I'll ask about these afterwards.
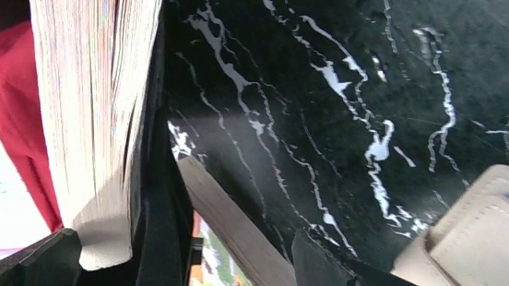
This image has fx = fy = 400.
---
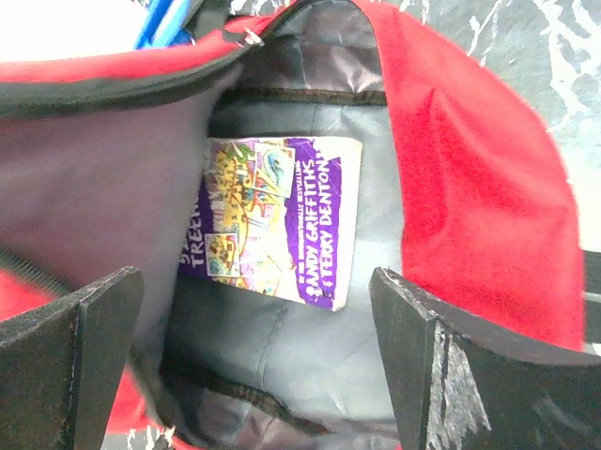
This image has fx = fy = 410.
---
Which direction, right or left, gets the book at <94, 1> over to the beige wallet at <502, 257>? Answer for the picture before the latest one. right
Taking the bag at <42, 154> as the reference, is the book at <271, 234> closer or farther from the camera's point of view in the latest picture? farther
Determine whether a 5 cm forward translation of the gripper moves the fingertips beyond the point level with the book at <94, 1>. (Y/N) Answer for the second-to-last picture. Y
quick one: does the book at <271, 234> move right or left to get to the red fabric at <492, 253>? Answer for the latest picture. right
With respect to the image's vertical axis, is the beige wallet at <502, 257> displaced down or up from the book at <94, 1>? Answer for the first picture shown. down
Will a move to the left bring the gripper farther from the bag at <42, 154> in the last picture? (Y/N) N
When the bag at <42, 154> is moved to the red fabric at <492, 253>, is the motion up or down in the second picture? down
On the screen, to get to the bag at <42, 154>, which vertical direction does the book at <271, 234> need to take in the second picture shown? up
